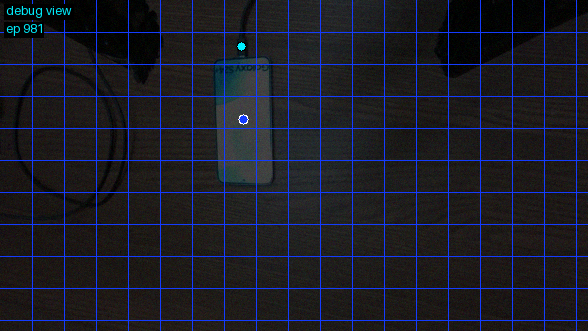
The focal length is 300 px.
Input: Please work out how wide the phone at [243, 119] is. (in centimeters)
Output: about 7 cm
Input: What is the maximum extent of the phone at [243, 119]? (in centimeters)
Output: about 16 cm
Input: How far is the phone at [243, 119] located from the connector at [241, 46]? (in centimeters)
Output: about 9 cm
